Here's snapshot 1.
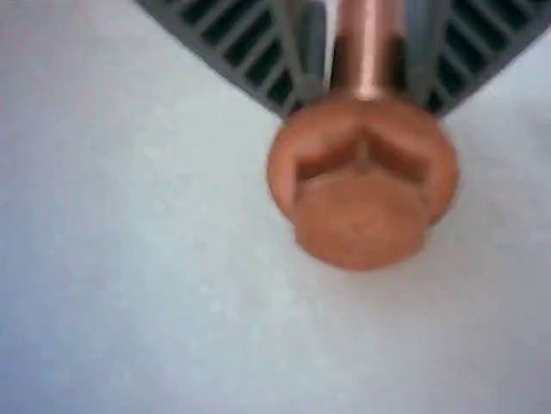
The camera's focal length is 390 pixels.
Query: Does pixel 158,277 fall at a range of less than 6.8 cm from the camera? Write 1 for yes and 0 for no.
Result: 0
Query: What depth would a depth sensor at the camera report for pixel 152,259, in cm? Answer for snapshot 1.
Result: Looking through the camera, pixel 152,259 is about 14.0 cm away.
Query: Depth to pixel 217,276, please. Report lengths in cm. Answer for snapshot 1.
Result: The camera depth at pixel 217,276 is 14.9 cm.
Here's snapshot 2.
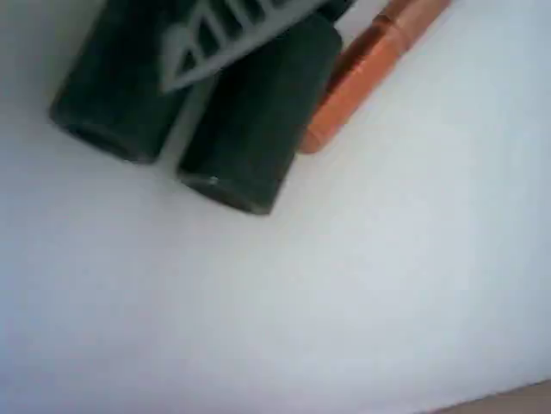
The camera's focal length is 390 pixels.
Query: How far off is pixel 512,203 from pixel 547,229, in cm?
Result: The straight-line distance between pixel 547,229 and pixel 512,203 is 1.3 cm.
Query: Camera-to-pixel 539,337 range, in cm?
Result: Pixel 539,337 appears at a camera distance of 13.2 cm.
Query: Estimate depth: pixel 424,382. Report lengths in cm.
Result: Measured from the camera, pixel 424,382 is 14.5 cm away.
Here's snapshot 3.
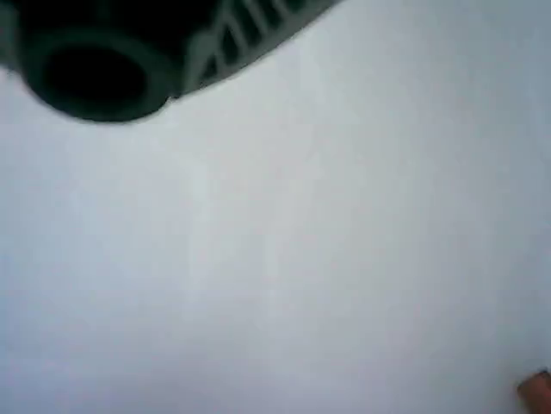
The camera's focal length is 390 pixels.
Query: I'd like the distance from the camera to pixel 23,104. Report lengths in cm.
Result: The camera sees pixel 23,104 at a depth of 19.9 cm.
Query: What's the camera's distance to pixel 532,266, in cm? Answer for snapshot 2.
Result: The distance between the lens and pixel 532,266 is 13.3 cm.
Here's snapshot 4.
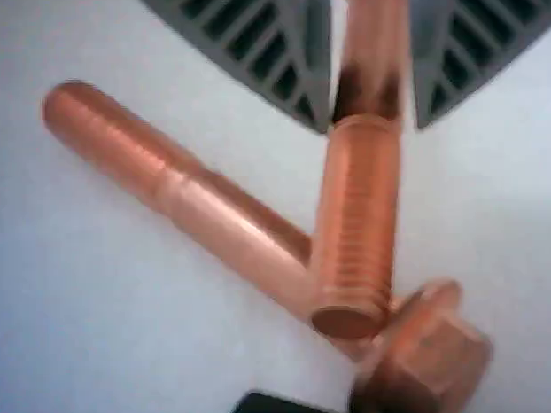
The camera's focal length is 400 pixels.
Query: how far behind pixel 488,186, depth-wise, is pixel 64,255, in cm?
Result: Relative to the camera, pixel 64,255 is deeper than pixel 488,186 by 3.1 cm.
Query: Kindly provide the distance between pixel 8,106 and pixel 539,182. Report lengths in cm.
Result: A straight line from pixel 8,106 to pixel 539,182 would be 17.2 cm long.
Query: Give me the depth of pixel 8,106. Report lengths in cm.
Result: The depth of pixel 8,106 is 13.1 cm.
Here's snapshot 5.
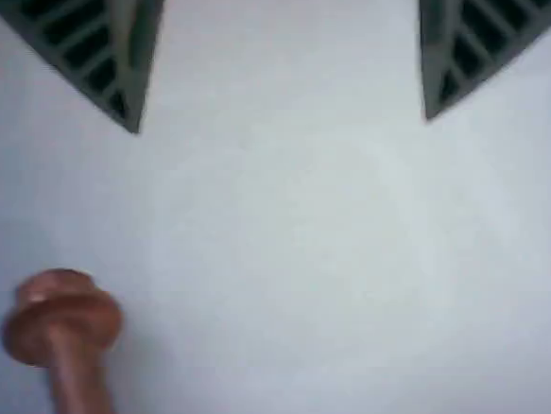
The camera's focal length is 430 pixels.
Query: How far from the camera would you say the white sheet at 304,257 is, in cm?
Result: Seen from the camera, the white sheet at 304,257 lies at a depth of 22.4 cm.
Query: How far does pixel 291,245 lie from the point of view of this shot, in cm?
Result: From the lens, pixel 291,245 is about 21.9 cm away.
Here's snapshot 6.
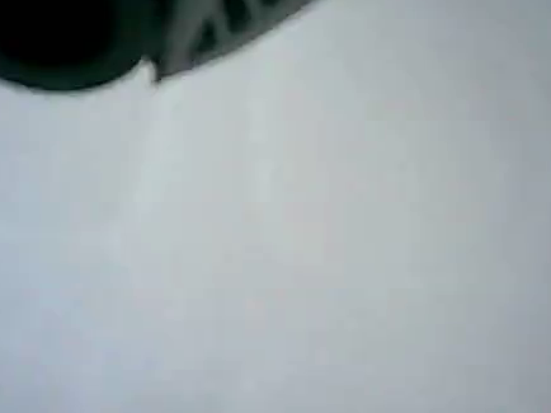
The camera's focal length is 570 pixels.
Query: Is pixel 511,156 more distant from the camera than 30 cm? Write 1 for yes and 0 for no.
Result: 0
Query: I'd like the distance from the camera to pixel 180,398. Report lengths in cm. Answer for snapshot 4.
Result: The camera sees pixel 180,398 at a depth of 20.8 cm.
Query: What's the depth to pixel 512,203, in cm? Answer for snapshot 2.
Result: The image puts pixel 512,203 at a depth of 13.5 cm.
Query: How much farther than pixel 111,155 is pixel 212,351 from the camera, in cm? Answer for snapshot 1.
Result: Relative to pixel 111,155, pixel 212,351 is further back by 9.2 cm.
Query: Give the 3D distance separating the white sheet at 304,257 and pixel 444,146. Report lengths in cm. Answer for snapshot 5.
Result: The distance from the white sheet at 304,257 to pixel 444,146 is 8.6 cm.
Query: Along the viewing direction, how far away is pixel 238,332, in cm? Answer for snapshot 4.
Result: Looking through the camera, pixel 238,332 is about 17.8 cm away.
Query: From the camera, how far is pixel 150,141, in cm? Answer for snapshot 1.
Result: The range from the camera to pixel 150,141 is 10.2 cm.
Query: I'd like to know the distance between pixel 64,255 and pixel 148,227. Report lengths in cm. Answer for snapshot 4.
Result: The vector from pixel 64,255 to pixel 148,227 has a length of 4.0 cm.
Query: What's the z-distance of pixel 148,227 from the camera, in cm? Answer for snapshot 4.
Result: The distance from the camera to pixel 148,227 comes out to 15.0 cm.
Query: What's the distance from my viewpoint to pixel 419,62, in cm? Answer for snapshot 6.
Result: The estimated depth of pixel 419,62 from the camera is 19.1 cm.
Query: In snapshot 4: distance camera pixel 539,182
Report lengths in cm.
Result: Pixel 539,182 sits 12.7 cm from the camera.
